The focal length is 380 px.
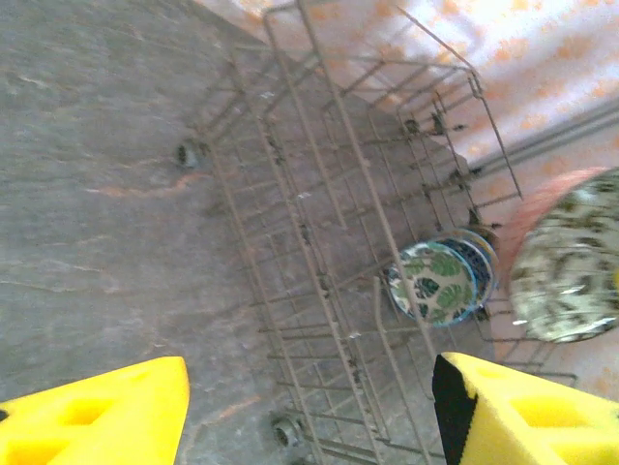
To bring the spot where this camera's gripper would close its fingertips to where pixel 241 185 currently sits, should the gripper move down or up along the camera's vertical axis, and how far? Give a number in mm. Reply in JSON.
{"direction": "up", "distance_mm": 96}

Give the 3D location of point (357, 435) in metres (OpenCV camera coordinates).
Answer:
(0.069, 0.263, 0.493)

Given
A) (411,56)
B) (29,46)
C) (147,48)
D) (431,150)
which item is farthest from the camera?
(431,150)

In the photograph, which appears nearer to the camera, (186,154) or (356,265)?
(186,154)

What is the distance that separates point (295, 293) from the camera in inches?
19.53

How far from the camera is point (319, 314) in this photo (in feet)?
1.677

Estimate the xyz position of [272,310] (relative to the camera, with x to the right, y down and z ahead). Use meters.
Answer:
(-0.040, 0.095, 0.469)

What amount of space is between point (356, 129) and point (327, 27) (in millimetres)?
170

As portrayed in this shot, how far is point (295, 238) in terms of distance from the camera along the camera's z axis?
520 millimetres

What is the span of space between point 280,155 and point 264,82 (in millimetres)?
121

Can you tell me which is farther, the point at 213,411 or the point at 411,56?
the point at 411,56

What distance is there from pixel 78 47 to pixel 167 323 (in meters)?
0.313

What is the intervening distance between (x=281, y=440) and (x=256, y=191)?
0.981ft

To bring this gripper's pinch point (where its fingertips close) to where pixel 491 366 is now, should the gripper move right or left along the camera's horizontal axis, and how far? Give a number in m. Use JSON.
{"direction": "right", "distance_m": 0.039}

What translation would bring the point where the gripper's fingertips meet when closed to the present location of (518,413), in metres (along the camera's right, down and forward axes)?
(0.038, -0.002, -0.025)

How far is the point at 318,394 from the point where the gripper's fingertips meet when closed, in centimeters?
41.7

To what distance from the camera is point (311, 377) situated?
18.78 inches

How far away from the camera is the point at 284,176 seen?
0.540 meters

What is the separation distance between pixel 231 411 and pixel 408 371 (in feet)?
0.983

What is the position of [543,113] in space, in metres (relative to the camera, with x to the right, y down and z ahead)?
(0.471, -0.236, 0.746)

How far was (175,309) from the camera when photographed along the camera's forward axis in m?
0.398

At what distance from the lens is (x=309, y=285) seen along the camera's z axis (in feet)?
1.683

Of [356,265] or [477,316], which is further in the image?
[477,316]

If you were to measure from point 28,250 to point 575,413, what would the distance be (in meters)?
0.398

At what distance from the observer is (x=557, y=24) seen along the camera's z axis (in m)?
0.560

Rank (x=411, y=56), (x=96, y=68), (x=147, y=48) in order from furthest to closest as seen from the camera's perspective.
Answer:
(x=411, y=56) > (x=147, y=48) > (x=96, y=68)

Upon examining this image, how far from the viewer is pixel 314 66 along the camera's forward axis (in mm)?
630
